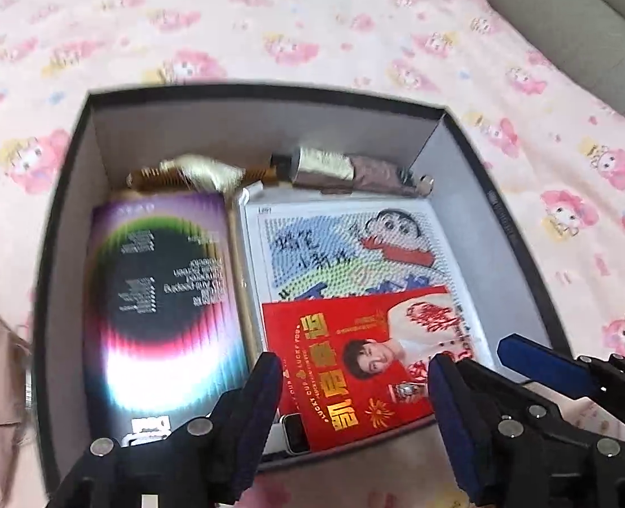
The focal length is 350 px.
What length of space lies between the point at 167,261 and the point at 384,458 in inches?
8.24

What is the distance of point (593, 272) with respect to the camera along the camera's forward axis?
0.328 metres

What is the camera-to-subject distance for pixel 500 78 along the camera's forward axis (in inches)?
19.04

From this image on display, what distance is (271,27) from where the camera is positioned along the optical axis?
0.465 metres

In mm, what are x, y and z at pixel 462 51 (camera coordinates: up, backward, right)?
(388, -527, 268)

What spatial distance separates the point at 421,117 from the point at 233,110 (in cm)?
16.1

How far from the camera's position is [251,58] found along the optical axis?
40.8 cm

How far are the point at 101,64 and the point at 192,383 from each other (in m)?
0.418

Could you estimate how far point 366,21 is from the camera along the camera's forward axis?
1.819 feet

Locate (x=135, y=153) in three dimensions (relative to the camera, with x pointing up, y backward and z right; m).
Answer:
(0.080, -0.240, -0.141)

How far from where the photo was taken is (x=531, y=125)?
437 mm

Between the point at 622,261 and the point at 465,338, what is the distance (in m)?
0.303

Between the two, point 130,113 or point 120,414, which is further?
point 130,113

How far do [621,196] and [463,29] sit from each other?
46.3cm

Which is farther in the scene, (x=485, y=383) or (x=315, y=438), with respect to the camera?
(x=315, y=438)

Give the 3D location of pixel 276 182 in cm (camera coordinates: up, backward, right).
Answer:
(5.9, -28.4, -3.1)

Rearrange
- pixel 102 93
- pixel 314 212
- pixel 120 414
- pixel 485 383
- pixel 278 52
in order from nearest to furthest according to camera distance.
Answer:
pixel 485 383 → pixel 120 414 → pixel 102 93 → pixel 314 212 → pixel 278 52

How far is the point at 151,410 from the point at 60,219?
0.378 ft

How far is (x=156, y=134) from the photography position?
0.766ft

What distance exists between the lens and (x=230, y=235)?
23.7cm

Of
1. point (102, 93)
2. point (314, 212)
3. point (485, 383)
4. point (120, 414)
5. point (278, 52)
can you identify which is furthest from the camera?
point (278, 52)

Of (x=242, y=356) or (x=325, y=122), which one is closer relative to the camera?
(x=242, y=356)

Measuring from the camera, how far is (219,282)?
215 mm
